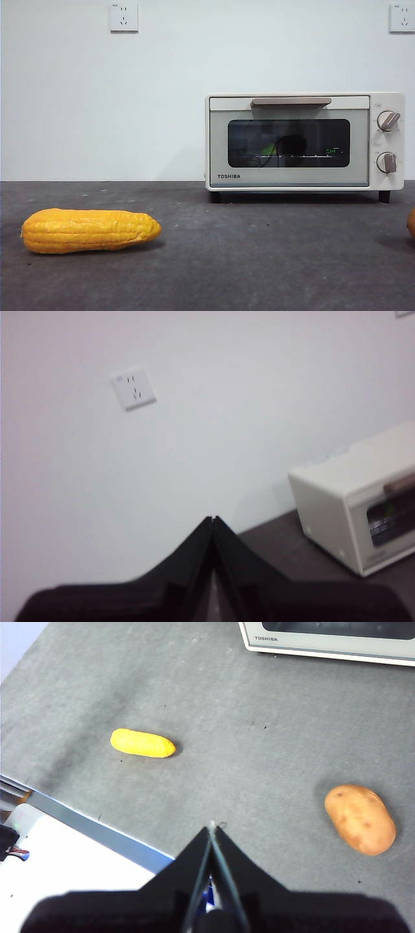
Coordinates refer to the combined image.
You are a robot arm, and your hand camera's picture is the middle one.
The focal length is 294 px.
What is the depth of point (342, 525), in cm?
54.6
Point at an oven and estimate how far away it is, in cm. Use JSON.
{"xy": [353, 512], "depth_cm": 52.0}
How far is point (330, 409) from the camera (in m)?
0.911
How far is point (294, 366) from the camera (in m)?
0.863
